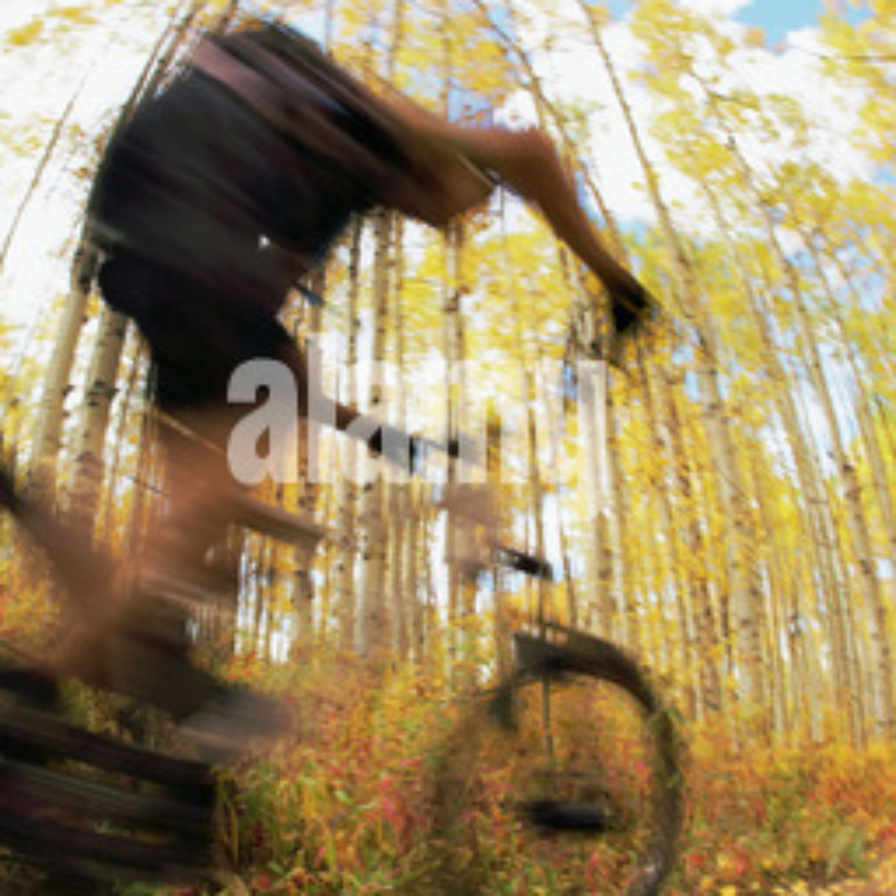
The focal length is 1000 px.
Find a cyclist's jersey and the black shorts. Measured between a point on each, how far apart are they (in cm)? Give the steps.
Cyclist's jersey: pixel (250, 166), depth ~ 177.4 cm
Black shorts: pixel (190, 330), depth ~ 178.1 cm
Difference across the image ~ 30.9 cm
Depth difference = 178.1 - 177.4 = 0.7 cm
Distance = sqrt(difference across the image**2 + depth difference**2) = sqrt(30.9**2 + 0.7**2) = 30.9 cm
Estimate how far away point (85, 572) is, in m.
1.805
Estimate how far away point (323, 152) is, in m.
1.802
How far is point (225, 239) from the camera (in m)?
1.762
